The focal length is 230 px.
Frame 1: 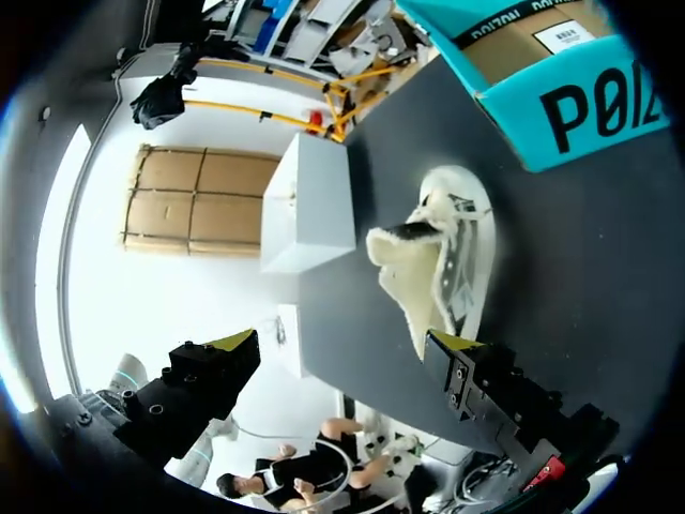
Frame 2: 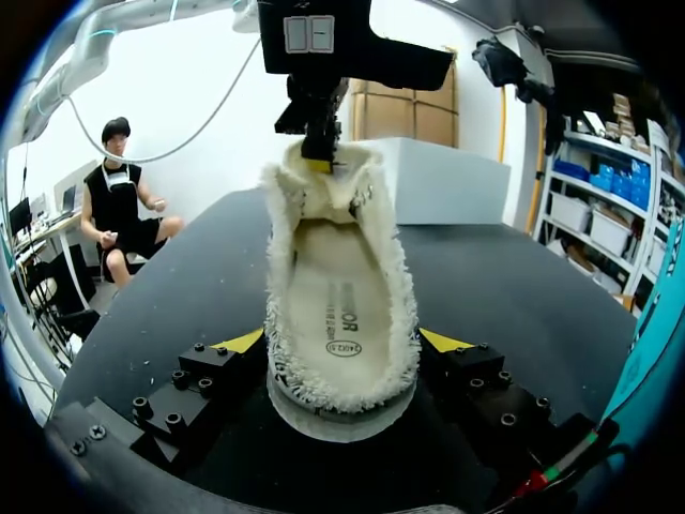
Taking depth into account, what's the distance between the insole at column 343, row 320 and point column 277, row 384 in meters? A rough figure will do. 0.05 m
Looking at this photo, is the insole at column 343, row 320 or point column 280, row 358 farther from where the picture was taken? the insole at column 343, row 320
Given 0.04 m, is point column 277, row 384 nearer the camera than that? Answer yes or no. no
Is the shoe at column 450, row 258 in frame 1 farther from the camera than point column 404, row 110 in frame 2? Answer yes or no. no
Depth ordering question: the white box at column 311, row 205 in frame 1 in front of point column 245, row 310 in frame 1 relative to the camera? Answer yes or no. yes
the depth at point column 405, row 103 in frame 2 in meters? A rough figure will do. 1.23 m
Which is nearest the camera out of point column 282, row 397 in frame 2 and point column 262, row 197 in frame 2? point column 282, row 397 in frame 2
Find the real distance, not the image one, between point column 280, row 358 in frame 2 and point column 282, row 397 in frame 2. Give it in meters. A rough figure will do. 0.02 m
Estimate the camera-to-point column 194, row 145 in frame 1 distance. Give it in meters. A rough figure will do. 1.39 m
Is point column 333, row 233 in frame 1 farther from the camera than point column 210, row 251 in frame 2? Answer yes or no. yes
